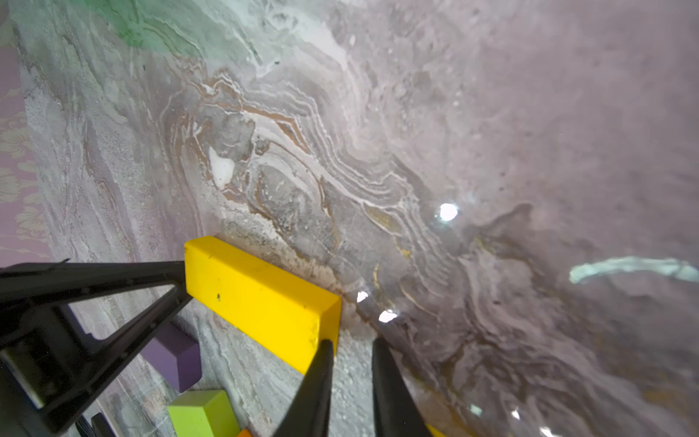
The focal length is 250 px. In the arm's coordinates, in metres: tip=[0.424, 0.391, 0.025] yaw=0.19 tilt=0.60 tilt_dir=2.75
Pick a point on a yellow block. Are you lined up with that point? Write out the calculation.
Yellow block: at (285, 311)
Spot straight below the gripper: (359, 343)
Gap right in the image ~ -0.025 m
Gap up in the image ~ 0.014 m
Image right, in the arm's axes = (cos(yaw), sin(yaw)) = (cos(0.19), sin(0.19)) = (0.982, 0.189)
Image up, in the arm's axes = (-sin(yaw), cos(yaw)) = (-0.189, 0.982)
Move = gap right * image right + gap up * image up = -0.025 * (0.982, 0.189) + 0.014 * (-0.189, 0.982) = (-0.027, 0.009) m
Goal = tip + move = (0.424, 0.391) + (-0.027, 0.009) = (0.397, 0.400) m
Length of the move = sqrt((-0.027)**2 + 0.009**2) = 0.028 m
Lined up (within 0.02 m)? 0.028 >= 0.02, so no
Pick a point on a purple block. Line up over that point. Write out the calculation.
Purple block: at (171, 352)
Spot straight below the gripper: (359, 343)
Gap right in the image ~ -0.135 m
Gap up in the image ~ -0.046 m
Image right, in the arm's axes = (cos(yaw), sin(yaw)) = (cos(0.19), sin(0.19)) = (0.982, 0.189)
Image up, in the arm's axes = (-sin(yaw), cos(yaw)) = (-0.189, 0.982)
Move = gap right * image right + gap up * image up = -0.135 * (0.982, 0.189) + (-0.046) * (-0.189, 0.982) = (-0.124, -0.071) m
Goal = tip + move = (0.424, 0.391) + (-0.124, -0.071) = (0.300, 0.320) m
Length of the move = sqrt((-0.124)**2 + (-0.071)**2) = 0.143 m
Lined up already (within 0.02 m)? 0.143 >= 0.02, so no
